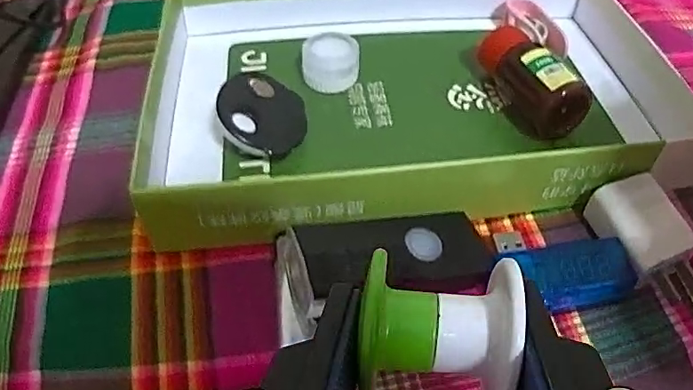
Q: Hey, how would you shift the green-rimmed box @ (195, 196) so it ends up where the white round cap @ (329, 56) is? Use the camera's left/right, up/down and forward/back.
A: Right: 3.0 cm; up: 5.9 cm; forward: 7.9 cm
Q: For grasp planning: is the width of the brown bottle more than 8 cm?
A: No
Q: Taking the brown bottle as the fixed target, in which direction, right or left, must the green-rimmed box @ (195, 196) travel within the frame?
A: Right
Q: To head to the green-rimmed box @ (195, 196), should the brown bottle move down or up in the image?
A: Down
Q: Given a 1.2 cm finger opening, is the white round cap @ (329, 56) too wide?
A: Yes
